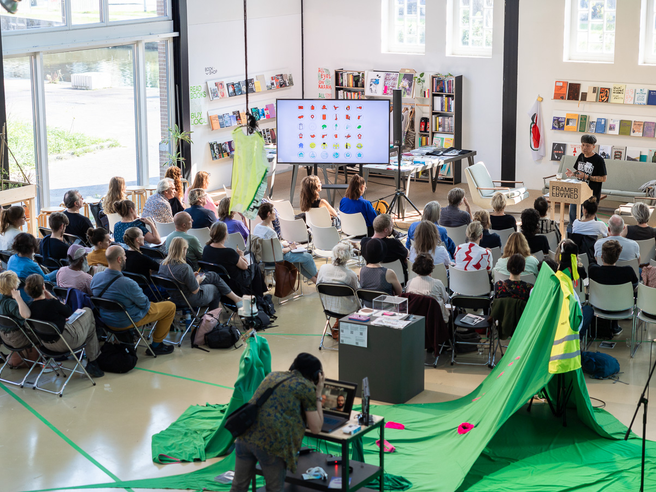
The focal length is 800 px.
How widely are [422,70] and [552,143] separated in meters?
2.73

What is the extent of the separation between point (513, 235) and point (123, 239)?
13.4ft

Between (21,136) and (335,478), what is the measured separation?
8.54 meters

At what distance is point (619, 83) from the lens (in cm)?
1288

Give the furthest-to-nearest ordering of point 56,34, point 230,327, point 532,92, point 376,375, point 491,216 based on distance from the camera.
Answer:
point 532,92 → point 56,34 → point 491,216 → point 230,327 → point 376,375

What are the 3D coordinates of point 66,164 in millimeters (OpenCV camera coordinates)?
(-3996, -1243, 12212)

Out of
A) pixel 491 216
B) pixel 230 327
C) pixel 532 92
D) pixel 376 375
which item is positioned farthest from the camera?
pixel 532 92

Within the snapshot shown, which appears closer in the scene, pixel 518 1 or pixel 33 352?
pixel 33 352

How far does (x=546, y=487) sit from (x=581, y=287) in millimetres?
2746

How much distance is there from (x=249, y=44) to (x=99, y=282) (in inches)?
343

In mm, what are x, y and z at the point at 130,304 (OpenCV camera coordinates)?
(-1740, 512, 7027)

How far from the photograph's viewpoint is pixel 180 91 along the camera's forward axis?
13500mm

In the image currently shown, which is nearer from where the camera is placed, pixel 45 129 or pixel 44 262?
pixel 44 262

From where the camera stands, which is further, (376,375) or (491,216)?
(491,216)

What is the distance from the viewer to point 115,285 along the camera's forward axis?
22.8ft

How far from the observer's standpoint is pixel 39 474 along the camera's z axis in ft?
17.7

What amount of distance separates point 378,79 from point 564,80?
3407 millimetres

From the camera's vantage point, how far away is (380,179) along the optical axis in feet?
50.0

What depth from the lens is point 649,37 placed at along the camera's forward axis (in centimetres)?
1263

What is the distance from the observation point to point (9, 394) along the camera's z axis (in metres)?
6.67

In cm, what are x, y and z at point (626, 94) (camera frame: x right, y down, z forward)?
(476, -241, 1282)

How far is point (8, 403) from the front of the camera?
6.48 m

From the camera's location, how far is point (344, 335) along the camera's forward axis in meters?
6.44
